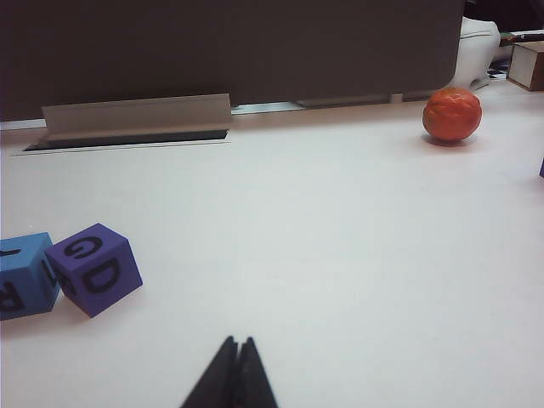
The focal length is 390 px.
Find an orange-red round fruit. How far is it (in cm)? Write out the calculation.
Position in the image: (452, 112)
Endpoints: (452, 87), (452, 140)
Size in the image = 140 - 87 = 53 px
True size ≈ 7.4 cm
Depth = focal length × true size / size in the image = 390 × 7.4 / 53 = 54.5 cm
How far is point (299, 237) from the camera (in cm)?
40.0
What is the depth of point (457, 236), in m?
0.380
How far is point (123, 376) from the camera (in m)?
0.273
